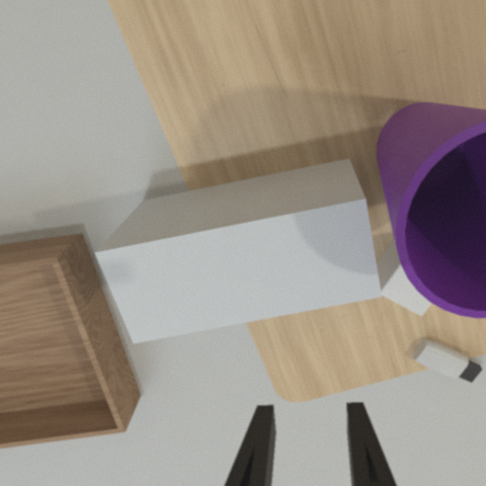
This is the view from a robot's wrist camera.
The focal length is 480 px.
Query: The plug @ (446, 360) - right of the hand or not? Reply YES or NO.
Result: YES.
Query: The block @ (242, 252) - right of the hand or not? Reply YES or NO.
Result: NO.
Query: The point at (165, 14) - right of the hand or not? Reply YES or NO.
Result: NO.
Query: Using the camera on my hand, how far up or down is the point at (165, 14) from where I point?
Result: Up: 8.8 cm.
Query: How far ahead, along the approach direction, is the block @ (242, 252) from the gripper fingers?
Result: 9.4 cm.
